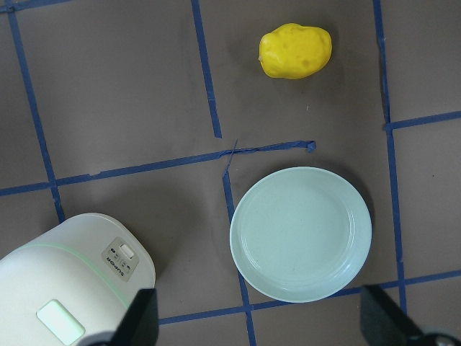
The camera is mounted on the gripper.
Operator: Looking at the image, how far left or right of the fingertips is the button at (125, 249) in centimetres?
Robot: 14.5 to the left
Operator: The button at (125, 249): how far in front of the fingers, along the direction the hand points in centimetres? Digits only.
Robot: 24.9
